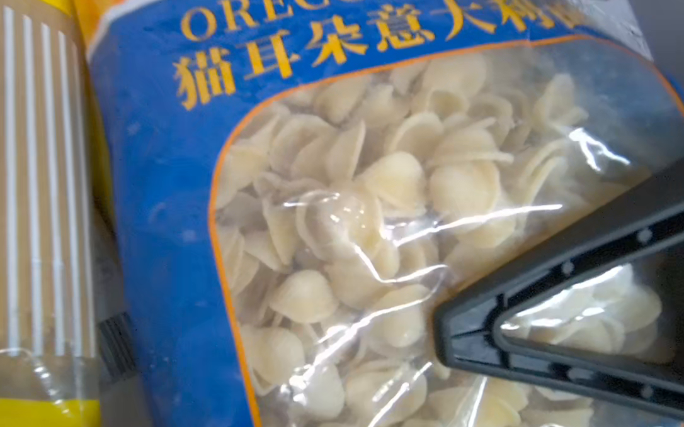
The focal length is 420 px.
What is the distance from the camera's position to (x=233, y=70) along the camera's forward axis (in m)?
0.121

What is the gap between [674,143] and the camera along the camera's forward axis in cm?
14.3

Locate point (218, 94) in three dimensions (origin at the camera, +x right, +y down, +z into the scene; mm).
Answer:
(-35, -30, 117)

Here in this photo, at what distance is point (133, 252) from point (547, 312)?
10.9cm

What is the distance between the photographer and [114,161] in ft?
0.378

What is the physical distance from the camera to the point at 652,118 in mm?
145

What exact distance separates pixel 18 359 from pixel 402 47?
13.1cm

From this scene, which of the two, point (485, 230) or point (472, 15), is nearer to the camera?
point (485, 230)

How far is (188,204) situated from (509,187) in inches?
3.30

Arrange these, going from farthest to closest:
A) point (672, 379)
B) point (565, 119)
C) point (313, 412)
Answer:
point (565, 119), point (672, 379), point (313, 412)

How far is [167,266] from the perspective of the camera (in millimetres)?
101

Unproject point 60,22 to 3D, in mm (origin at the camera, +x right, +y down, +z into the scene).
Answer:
(-101, -64, 143)

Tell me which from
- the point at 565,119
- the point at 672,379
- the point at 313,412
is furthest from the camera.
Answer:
the point at 565,119

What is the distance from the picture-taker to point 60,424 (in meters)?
0.091

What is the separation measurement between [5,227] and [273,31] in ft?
0.299

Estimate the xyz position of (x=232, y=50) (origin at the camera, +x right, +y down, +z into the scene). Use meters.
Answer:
(-0.032, -0.043, 0.124)

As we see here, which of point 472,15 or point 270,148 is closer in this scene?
point 270,148

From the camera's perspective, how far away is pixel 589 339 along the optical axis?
0.125m

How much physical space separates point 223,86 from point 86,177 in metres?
0.055

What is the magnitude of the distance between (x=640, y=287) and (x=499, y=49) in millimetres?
71

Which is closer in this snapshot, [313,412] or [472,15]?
[313,412]

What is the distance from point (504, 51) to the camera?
0.145 m

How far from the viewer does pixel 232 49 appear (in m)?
0.124
